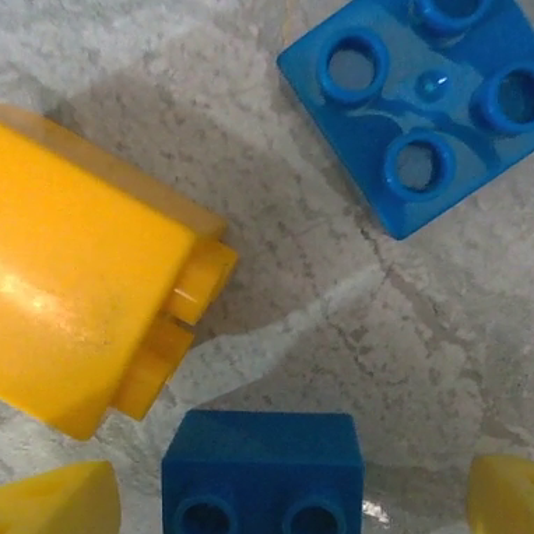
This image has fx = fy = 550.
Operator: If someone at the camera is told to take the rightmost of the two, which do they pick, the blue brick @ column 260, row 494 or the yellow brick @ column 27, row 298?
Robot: the blue brick
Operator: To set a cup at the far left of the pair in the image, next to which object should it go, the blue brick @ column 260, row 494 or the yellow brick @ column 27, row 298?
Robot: the yellow brick
